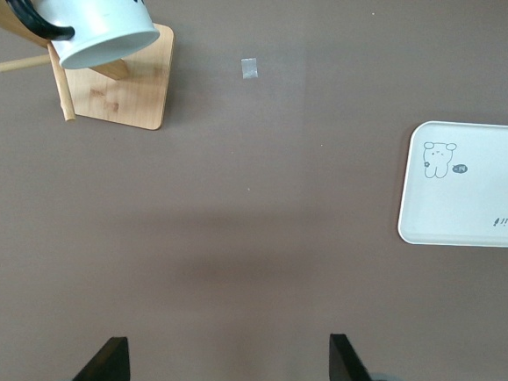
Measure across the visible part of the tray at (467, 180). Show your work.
Real size ≈ 22.1 cm
Opposite edges: (464, 245), (468, 124)
Size in pixels = √((468 - 464)² + (245 - 124)²) = 121 px
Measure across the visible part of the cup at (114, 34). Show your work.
Real size ≈ 10.4 cm
Opposite edges: (36, 34), (159, 34)
Size in pixels = 159 - 36 = 123 px
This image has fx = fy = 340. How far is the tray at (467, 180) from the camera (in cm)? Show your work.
Distance = focal length · real size / size in pixels = 340 · 22.1 / 121 = 62.1 cm
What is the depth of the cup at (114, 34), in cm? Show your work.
Distance = focal length · real size / size in pixels = 340 · 10.4 / 123 = 28.7 cm
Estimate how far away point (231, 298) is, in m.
0.641
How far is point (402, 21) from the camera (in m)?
0.545
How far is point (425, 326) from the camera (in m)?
0.674
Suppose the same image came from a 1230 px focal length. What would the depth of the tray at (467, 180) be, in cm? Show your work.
Distance = focal length · real size / size in pixels = 1230 · 22.1 / 121 = 224.7 cm
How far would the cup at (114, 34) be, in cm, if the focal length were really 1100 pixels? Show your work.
Distance = focal length · real size / size in pixels = 1100 · 10.4 / 123 = 93.0 cm
